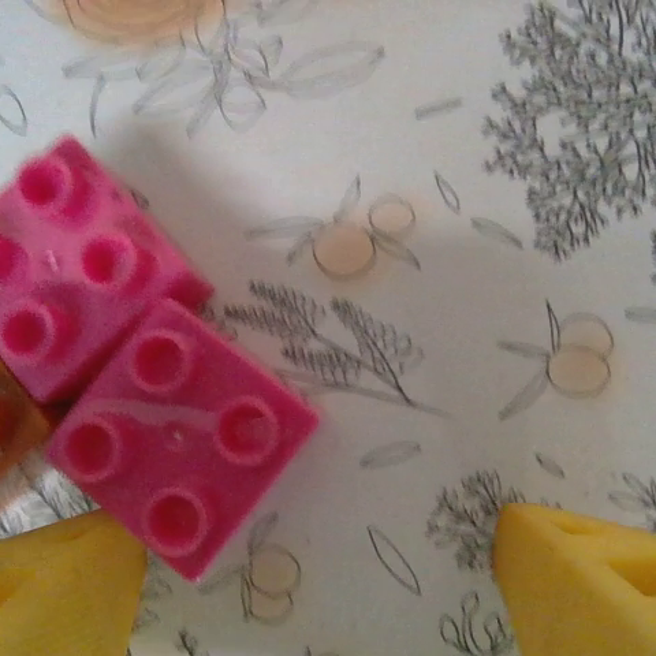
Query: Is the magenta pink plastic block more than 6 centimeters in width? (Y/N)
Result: N
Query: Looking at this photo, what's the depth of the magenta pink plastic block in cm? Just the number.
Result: 8.0
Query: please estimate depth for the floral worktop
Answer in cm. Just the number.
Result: 10.1
